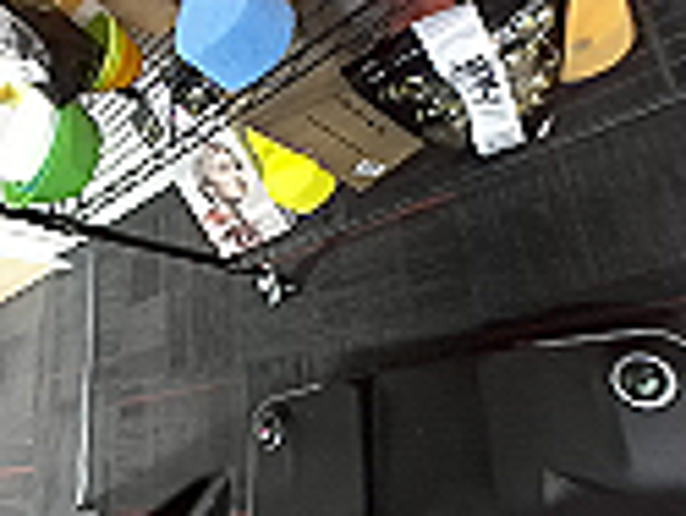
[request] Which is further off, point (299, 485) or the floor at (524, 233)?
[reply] floor at (524, 233)
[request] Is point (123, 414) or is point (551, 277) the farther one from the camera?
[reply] point (123, 414)
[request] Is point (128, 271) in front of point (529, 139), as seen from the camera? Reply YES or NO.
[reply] NO
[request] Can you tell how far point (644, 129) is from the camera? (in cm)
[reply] 82.4
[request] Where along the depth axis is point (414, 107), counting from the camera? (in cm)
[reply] 65.4
